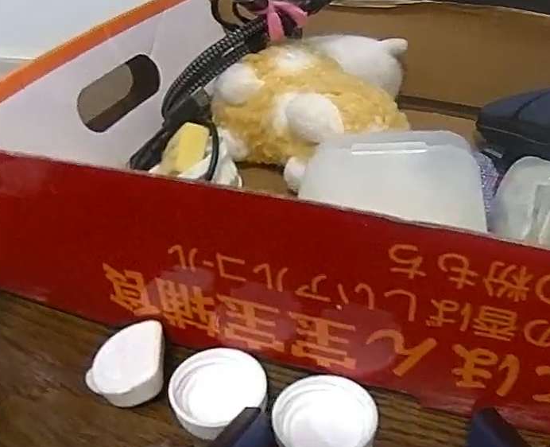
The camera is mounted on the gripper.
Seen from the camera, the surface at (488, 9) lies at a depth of 0.301 meters.
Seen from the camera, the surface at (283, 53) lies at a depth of 0.269 meters.
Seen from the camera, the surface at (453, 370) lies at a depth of 0.152 meters.
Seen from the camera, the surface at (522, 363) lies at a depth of 0.141 meters.
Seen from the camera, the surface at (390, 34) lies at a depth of 0.335 meters.
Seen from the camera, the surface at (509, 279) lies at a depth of 0.127 meters.
